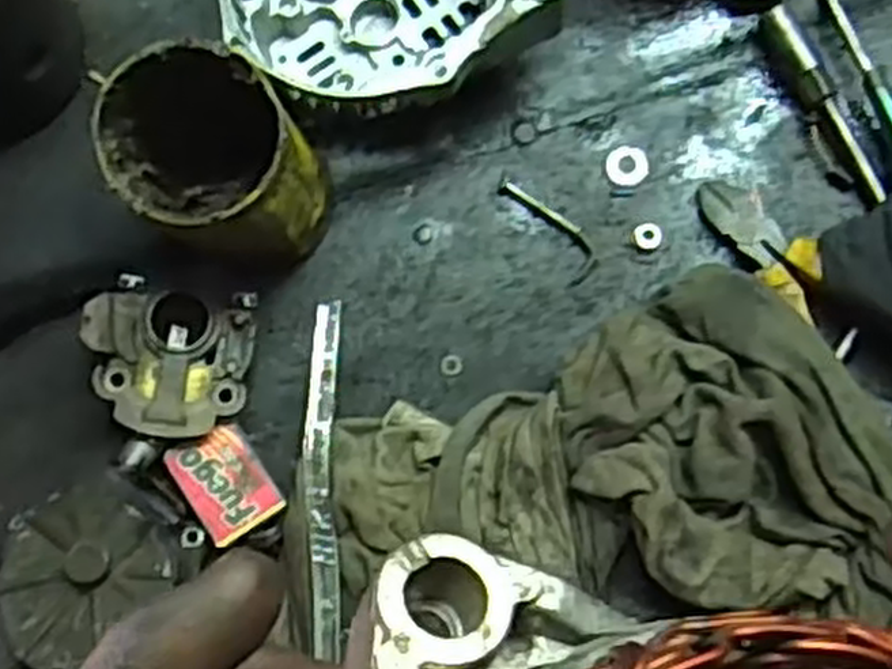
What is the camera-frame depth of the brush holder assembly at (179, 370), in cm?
48.7
